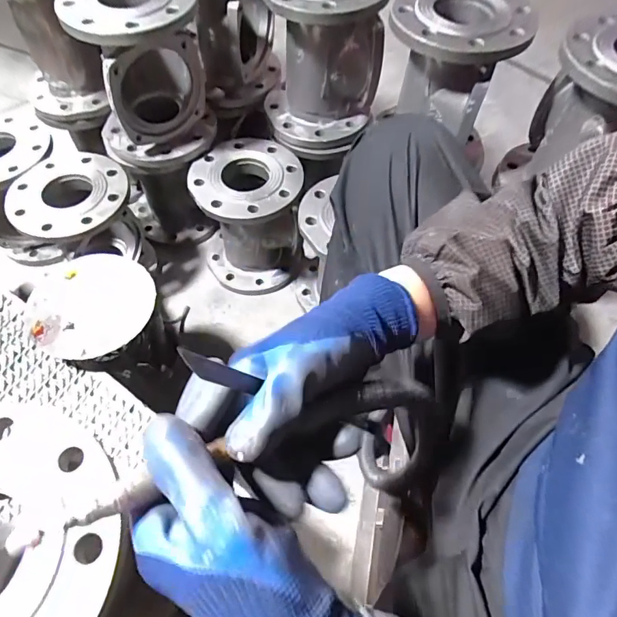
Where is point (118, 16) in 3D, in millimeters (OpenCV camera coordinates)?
(-252, -385, 583)

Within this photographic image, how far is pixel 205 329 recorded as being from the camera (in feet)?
2.829

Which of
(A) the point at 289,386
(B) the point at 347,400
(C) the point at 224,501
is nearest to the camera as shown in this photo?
(C) the point at 224,501

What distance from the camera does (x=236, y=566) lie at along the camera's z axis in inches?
7.59

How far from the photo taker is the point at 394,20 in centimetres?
58.7

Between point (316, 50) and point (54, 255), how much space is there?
64.9 centimetres

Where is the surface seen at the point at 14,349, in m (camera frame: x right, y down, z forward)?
(-0.409, 0.058, 0.597)

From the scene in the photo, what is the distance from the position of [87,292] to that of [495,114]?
4.181ft

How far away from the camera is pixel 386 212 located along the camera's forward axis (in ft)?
1.628

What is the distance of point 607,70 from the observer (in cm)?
55.3

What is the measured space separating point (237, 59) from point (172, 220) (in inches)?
13.47

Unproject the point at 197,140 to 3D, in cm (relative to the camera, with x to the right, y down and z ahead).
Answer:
(-19.8, -29.5, 78.4)

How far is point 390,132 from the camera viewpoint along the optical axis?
452mm

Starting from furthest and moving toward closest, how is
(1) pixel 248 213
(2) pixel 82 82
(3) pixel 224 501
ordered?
(2) pixel 82 82
(1) pixel 248 213
(3) pixel 224 501

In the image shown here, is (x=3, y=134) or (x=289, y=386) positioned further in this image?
(x=3, y=134)

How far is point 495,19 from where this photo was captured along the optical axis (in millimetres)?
600

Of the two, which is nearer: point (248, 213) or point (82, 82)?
point (248, 213)

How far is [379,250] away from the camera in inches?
20.73

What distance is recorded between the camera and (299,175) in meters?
0.781

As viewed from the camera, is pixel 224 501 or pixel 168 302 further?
pixel 168 302

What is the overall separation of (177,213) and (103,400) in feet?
1.622

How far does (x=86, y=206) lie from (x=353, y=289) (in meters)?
0.597

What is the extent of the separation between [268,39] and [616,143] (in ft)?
2.662
